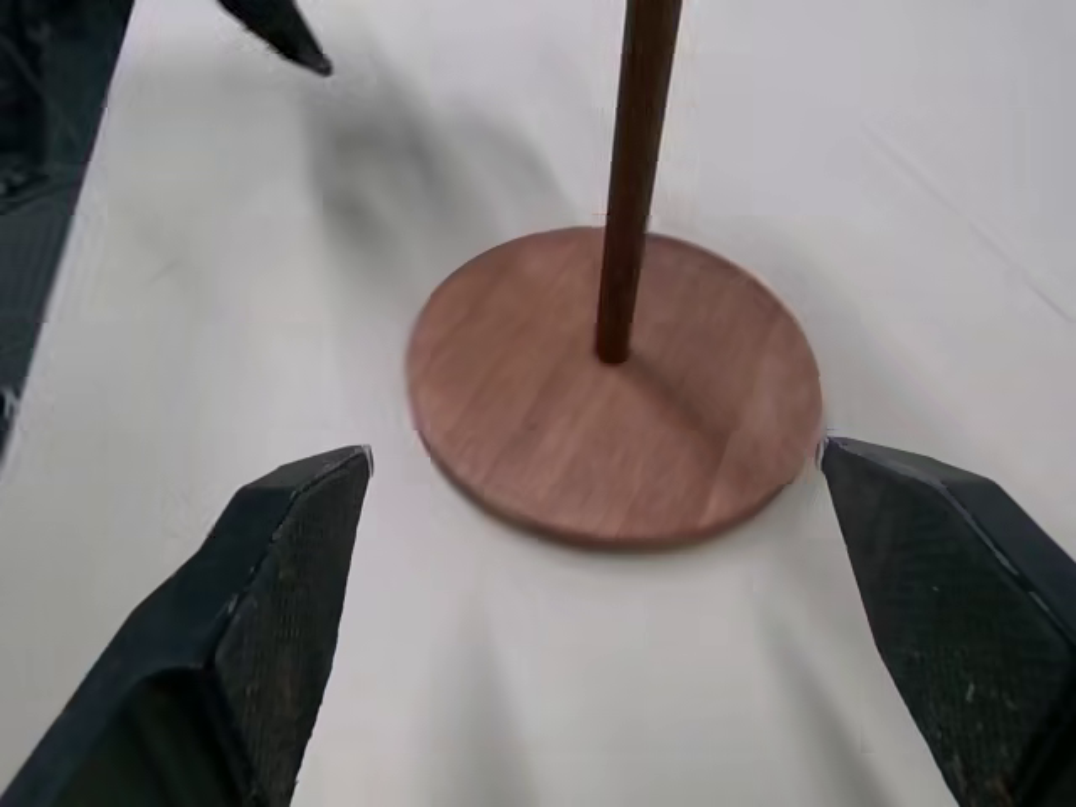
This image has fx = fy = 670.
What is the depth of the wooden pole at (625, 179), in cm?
17.5
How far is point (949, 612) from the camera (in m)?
0.071
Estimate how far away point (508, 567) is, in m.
0.196
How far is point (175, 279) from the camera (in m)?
0.266
